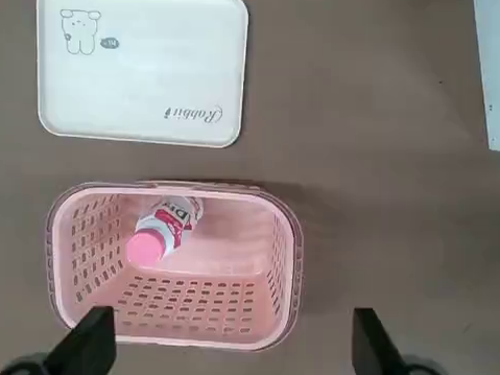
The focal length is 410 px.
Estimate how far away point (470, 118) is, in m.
0.600
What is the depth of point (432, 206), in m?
0.624
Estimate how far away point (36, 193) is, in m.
0.640
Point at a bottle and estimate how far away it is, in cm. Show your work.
Location: (162, 231)
Endpoints: (148, 212), (178, 246)
Size in pixels = √((178 − 148)² + (246 − 212)²) = 45 px
Physical size ≈ 5.4 cm
Depth = focal length × physical size / size in pixels = 410 × 5.4 / 45 = 49.2 cm
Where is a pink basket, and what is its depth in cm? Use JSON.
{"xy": [224, 291], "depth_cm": 62.0}
